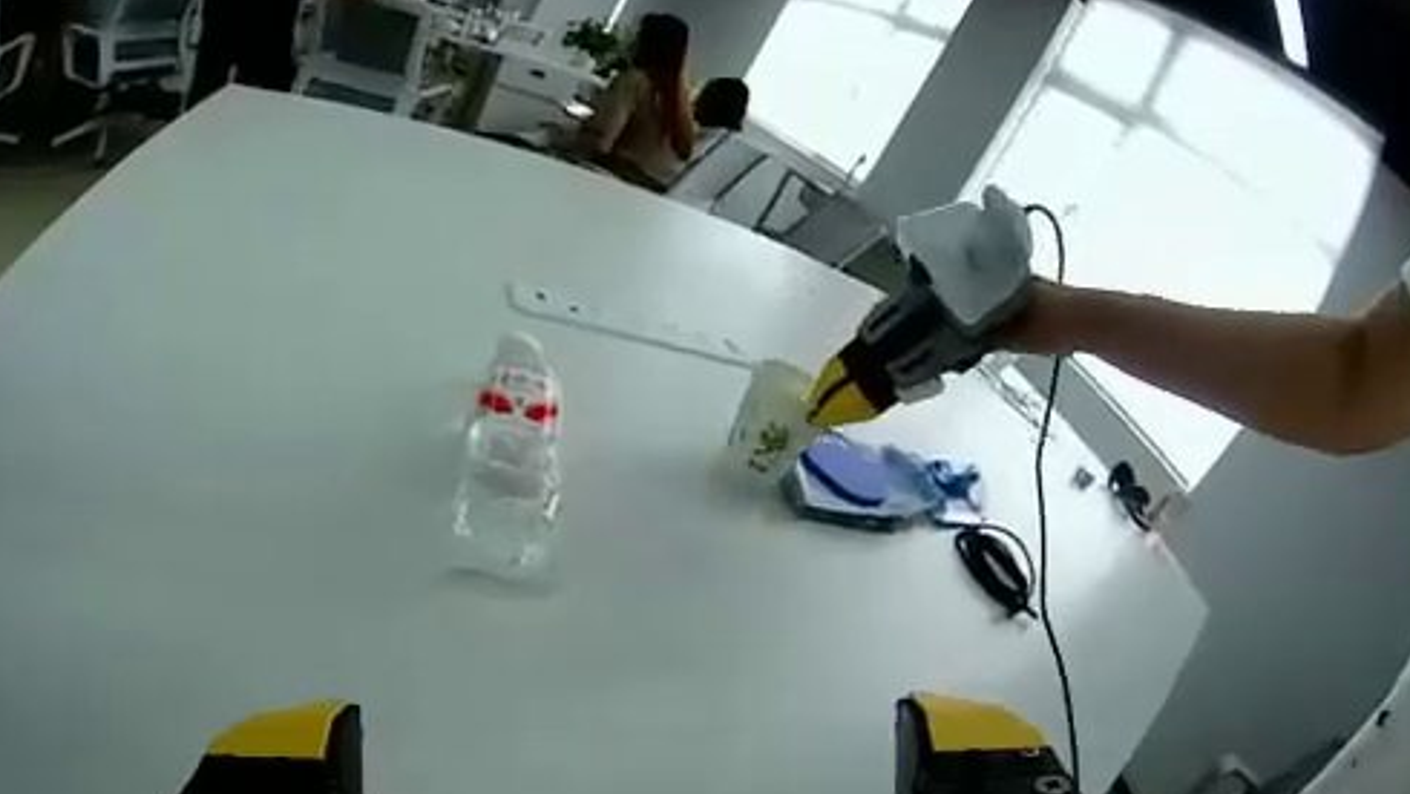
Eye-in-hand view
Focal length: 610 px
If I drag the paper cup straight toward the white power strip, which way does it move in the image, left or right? left
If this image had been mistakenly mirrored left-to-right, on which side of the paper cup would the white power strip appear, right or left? right
